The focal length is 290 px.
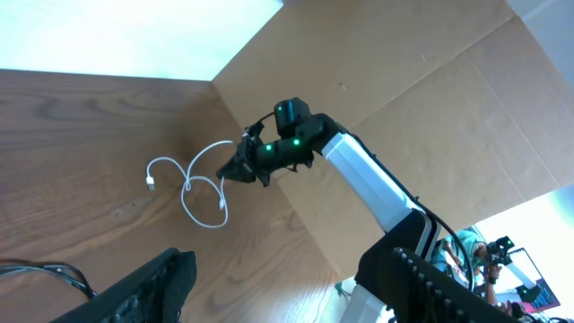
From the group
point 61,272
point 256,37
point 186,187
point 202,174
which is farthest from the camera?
point 256,37

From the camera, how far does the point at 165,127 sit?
0.720 m

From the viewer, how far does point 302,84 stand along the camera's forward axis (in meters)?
0.883

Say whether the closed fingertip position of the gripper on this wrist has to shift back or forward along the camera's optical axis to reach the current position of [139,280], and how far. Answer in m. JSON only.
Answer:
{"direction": "back", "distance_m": 0.024}

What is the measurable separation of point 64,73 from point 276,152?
458 millimetres

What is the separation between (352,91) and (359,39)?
0.455 ft

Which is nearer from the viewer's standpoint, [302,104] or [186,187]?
[302,104]

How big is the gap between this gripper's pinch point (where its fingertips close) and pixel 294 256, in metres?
0.802

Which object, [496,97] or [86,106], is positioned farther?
[496,97]

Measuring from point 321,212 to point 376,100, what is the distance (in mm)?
393

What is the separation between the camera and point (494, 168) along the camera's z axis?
73.8 cm

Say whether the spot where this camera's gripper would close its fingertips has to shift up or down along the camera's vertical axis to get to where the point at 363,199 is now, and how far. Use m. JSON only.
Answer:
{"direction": "down", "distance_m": 0.025}

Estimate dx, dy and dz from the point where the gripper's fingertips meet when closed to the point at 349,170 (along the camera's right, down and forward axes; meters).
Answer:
(0.098, -0.019, 0.375)

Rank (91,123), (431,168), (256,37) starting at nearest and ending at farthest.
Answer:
(91,123)
(431,168)
(256,37)

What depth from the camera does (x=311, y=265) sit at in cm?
90.0

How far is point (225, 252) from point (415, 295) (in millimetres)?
630

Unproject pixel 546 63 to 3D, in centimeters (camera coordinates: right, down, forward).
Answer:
(58.3, -22.3, 65.3)

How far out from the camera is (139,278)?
7.1 centimetres

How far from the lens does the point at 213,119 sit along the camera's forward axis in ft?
2.951

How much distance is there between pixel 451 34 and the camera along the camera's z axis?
0.706m

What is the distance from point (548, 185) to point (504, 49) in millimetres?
345

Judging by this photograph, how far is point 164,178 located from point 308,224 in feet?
1.708

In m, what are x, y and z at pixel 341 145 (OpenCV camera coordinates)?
(0.087, -0.027, 0.485)

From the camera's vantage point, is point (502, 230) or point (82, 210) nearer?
point (82, 210)

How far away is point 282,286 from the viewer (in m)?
0.748

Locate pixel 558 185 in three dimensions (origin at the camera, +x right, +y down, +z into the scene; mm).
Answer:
(649, 57, 695)

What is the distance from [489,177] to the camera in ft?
2.447
